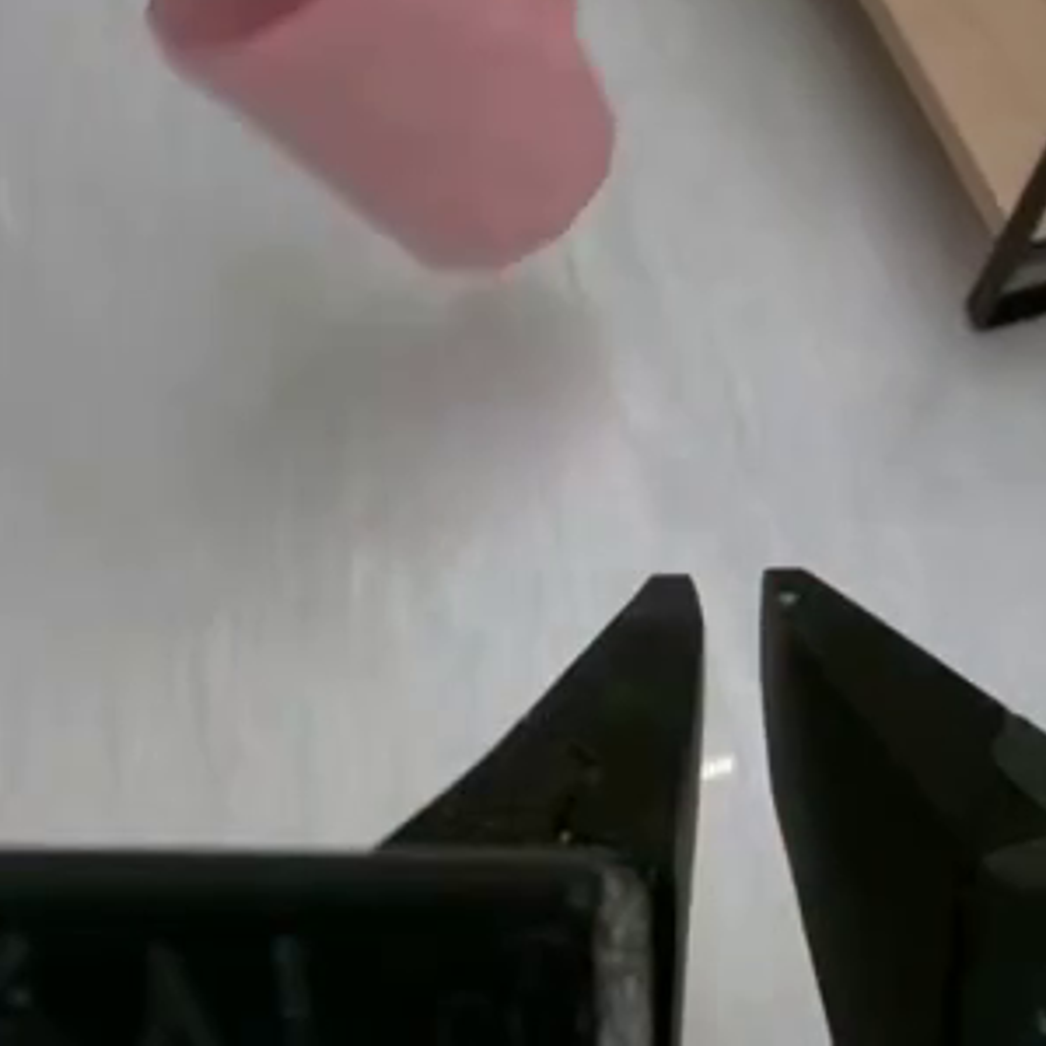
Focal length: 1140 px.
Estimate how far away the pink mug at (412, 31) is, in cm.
26.9
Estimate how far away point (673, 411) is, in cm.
35.2
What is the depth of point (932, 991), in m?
0.063
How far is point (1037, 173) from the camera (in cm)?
30.2
